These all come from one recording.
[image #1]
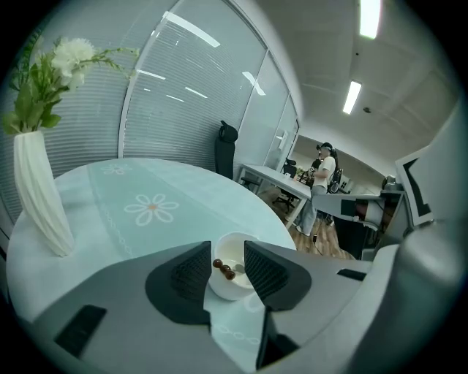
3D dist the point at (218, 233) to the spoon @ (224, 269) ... 192 mm
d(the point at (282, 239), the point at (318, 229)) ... 2682 mm
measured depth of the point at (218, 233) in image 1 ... 291 mm
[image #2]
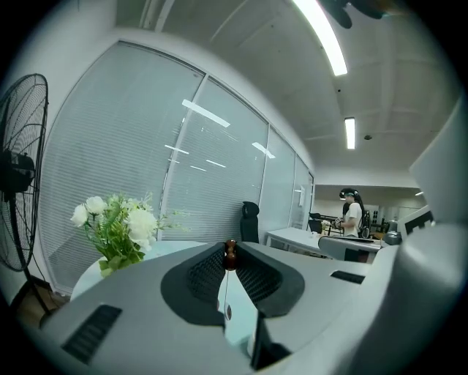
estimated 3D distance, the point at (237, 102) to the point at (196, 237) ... 1529 mm
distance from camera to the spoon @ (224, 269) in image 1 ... 105 mm
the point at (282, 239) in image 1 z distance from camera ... 343 mm
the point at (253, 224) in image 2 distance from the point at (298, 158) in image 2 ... 2096 mm
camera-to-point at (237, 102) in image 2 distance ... 1134 mm
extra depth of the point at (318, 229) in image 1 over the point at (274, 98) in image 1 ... 725 mm
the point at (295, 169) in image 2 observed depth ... 2224 mm
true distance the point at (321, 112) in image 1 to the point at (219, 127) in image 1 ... 4177 mm
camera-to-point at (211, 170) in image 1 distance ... 1179 mm
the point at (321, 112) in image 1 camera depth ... 2764 mm
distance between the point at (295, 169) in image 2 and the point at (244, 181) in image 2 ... 1639 mm
